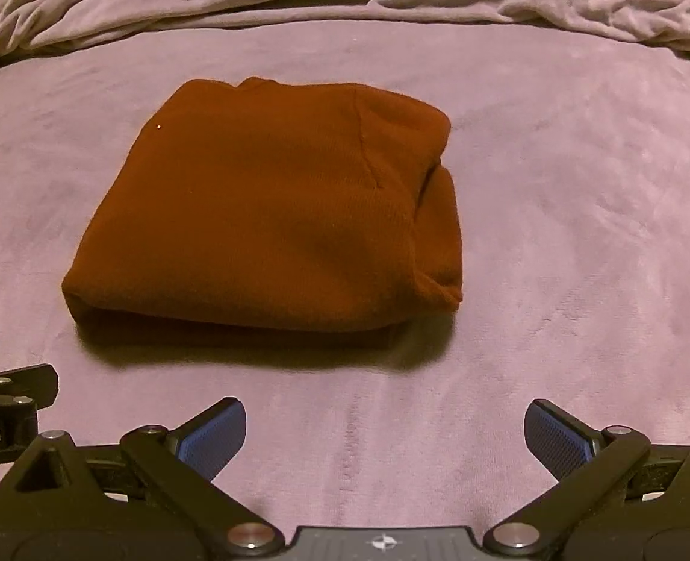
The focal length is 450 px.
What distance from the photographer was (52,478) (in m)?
0.071

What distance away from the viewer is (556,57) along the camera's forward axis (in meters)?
0.456

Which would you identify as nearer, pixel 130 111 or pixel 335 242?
pixel 335 242

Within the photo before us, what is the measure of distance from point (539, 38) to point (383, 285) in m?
0.486

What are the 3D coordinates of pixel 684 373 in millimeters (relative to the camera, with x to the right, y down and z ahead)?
(211, 57, 217)

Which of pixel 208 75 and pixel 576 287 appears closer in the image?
pixel 576 287

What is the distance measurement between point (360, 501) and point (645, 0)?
76.6cm

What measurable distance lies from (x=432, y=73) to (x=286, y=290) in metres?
0.331

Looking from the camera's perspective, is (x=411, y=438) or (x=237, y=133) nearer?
(x=411, y=438)

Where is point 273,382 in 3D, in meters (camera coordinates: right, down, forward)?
(-0.038, 0.054, 0.233)

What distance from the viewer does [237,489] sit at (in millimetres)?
198

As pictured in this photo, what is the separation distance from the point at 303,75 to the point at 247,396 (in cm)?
34.6

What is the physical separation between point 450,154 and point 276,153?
0.151 metres

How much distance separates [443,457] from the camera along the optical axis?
0.205 meters

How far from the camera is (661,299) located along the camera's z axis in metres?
0.251

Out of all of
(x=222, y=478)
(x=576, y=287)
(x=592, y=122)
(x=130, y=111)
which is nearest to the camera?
(x=222, y=478)

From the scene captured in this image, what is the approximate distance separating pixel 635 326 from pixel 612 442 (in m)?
0.208

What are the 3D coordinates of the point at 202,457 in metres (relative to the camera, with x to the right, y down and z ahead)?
(-0.035, 0.041, 0.098)

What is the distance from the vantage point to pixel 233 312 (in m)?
0.219

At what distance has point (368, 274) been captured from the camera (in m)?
0.216

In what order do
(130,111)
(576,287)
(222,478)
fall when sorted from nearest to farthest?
(222,478) < (576,287) < (130,111)

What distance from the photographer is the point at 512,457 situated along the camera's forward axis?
0.201 meters

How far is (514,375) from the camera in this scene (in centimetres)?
22.9
